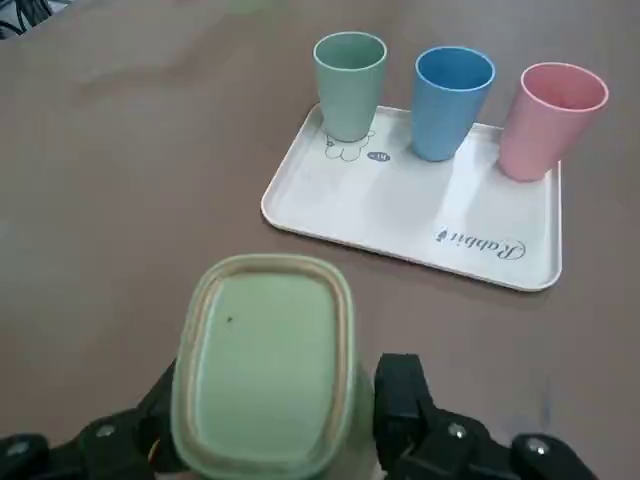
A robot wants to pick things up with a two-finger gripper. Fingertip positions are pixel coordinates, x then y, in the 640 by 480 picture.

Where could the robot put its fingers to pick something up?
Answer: [[309, 75], [389, 75]]

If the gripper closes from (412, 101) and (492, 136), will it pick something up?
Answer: No

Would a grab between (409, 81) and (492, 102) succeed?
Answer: Yes

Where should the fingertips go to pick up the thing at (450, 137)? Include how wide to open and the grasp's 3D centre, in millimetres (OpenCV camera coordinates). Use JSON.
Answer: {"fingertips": [[406, 86], [491, 100]], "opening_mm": 90, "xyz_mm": [132, -160, 408]}

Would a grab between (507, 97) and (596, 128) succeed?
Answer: Yes

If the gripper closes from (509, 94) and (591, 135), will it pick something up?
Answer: Yes

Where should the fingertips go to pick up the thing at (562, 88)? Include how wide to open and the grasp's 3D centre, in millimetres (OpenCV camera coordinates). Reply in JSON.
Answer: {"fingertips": [[505, 98], [597, 127]], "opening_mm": 90, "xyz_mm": [228, -133, 387]}

